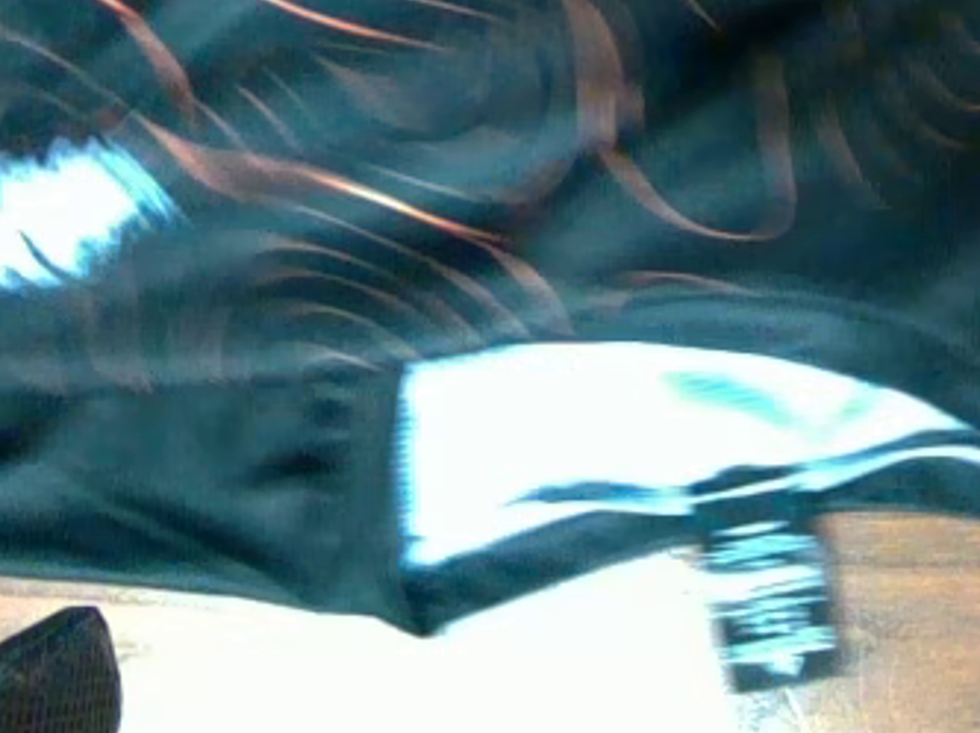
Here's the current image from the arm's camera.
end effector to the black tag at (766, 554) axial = 126 millimetres
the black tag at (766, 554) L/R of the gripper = Right
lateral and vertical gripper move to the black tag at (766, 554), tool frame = Right 48 millimetres and down 82 millimetres
